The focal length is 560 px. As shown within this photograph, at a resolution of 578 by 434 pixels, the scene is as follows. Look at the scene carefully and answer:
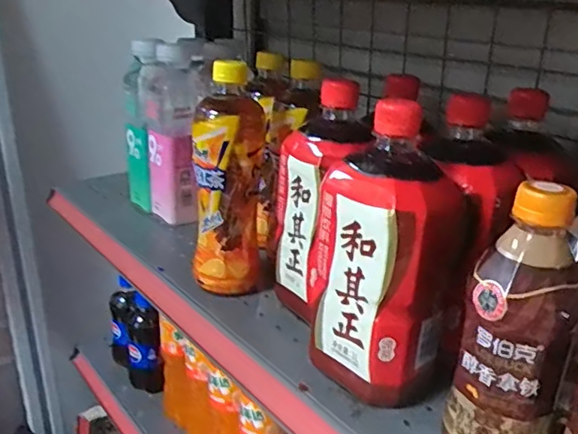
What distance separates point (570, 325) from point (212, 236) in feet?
1.084

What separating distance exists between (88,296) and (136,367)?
428 mm

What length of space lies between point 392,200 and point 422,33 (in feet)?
1.144

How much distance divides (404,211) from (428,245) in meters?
0.032

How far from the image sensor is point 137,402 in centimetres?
93.0

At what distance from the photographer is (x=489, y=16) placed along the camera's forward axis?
1.807ft

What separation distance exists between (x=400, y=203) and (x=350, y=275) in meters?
0.067

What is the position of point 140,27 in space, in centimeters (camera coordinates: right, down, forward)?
(-26.1, -33.4, 99.3)

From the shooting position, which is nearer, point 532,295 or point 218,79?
point 532,295

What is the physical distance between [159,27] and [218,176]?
2.104 feet

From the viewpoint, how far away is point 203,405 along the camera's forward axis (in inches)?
28.77

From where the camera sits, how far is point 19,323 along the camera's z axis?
114.1 centimetres

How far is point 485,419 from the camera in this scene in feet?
1.080

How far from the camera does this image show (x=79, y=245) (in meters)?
1.220

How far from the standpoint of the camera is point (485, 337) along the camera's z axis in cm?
31.7

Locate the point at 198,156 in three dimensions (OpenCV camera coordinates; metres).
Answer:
(-0.082, -0.055, 0.511)

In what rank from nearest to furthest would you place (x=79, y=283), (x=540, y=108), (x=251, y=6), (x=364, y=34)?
(x=540, y=108), (x=364, y=34), (x=251, y=6), (x=79, y=283)

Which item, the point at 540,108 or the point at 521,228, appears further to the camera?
the point at 540,108

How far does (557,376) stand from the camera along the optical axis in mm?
316

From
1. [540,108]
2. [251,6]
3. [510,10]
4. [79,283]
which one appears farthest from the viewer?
[79,283]

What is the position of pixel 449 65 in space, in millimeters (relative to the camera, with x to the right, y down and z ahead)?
(170, -161, 599)

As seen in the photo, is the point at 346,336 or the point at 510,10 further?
the point at 510,10

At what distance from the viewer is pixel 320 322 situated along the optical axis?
42.5 centimetres
